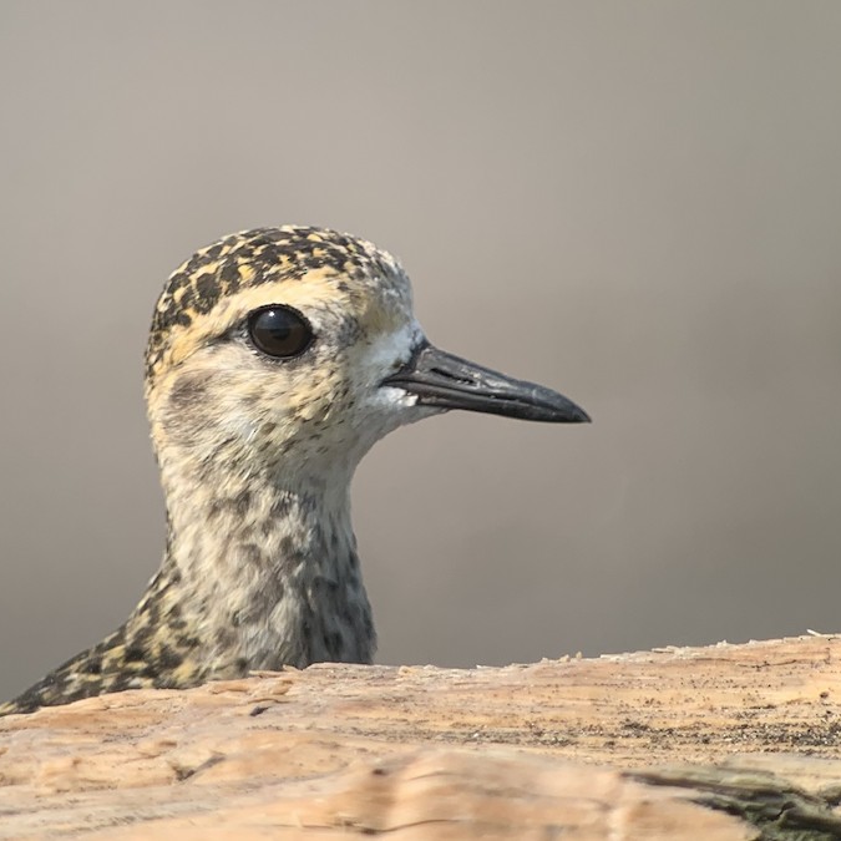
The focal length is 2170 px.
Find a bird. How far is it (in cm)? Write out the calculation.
Pixel: (273, 455)
Edges: (166, 684), (371, 244)
Apparent span = √((371 − 166)² + (684 − 244)²) = 485 px
Actual span ≈ 6.0 cm
Distance from the camera = focal length × actual span ÷ apparent span = 2170 × 6.0 ÷ 485 = 26.8 cm
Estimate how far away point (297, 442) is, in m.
0.266
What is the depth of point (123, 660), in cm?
26.9
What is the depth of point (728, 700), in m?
0.210
